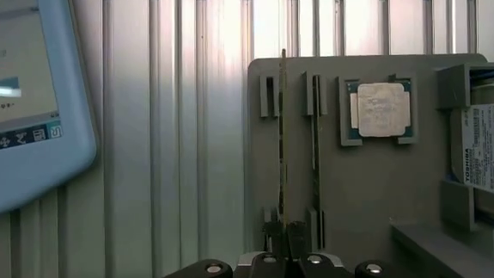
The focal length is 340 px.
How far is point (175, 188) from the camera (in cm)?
28.7
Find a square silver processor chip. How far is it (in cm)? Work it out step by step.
Position in the image: (382, 101)
Endpoints: (357, 109), (410, 109)
Size in the image = 410 - 357 = 53 px
True size ~ 4.3 cm
Depth = focal length * true size / size in the image = 340 * 4.3 / 53 = 27.6 cm
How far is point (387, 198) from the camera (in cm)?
28.3
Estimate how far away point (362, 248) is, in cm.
28.2
